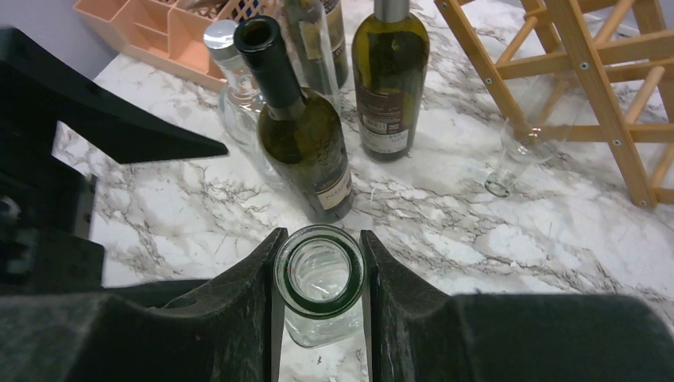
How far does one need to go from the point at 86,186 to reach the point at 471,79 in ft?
1.628

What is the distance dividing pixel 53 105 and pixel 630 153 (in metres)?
0.500

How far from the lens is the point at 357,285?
0.119 meters

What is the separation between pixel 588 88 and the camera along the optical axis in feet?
1.104

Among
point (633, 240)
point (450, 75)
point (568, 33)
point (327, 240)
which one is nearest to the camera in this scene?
point (327, 240)

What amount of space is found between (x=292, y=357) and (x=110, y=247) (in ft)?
0.986

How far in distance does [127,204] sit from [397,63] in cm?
43.2

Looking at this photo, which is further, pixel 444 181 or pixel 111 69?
pixel 111 69

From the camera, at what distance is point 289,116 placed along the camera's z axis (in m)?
0.258

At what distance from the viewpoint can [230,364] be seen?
6.9cm

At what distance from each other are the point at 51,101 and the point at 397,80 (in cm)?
25.7

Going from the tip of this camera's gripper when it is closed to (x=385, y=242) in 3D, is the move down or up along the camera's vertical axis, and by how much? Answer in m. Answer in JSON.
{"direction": "down", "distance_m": 0.044}

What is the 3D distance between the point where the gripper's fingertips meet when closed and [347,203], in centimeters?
28.2

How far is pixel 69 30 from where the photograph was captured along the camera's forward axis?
567mm

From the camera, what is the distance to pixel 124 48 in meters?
0.584

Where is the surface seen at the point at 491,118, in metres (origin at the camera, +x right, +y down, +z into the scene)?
(0.217, -0.107, 0.489)

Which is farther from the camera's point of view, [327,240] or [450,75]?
[450,75]

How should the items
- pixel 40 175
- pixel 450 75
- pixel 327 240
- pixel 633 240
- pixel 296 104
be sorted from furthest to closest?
1. pixel 450 75
2. pixel 633 240
3. pixel 296 104
4. pixel 40 175
5. pixel 327 240

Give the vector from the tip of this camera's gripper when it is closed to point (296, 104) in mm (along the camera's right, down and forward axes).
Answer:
(-25, -83, 101)

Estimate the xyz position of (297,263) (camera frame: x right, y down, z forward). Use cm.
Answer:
(-1.4, 2.4, 11.8)

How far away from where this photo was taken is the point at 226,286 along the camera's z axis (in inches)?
3.42

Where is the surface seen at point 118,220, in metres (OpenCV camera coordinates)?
(-0.320, 0.039, 0.496)

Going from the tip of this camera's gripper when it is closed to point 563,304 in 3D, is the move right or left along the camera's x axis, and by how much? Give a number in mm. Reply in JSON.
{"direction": "right", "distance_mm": 27}

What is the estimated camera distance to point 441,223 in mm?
442

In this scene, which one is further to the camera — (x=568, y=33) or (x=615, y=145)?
(x=615, y=145)

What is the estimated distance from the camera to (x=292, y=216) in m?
0.467

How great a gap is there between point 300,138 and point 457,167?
10.73 inches
